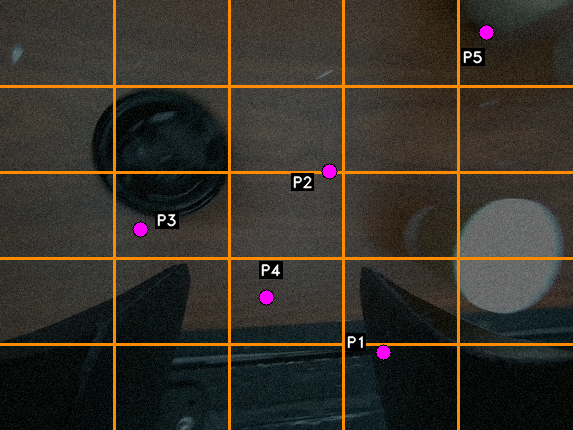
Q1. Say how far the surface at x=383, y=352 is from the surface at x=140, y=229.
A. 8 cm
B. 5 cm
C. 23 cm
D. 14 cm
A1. C

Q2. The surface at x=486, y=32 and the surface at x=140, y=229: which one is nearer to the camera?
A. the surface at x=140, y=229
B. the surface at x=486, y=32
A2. A

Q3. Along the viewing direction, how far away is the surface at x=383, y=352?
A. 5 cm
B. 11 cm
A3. B

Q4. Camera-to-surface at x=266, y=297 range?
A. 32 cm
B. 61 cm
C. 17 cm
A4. A

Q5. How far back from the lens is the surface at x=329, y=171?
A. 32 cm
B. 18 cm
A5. A

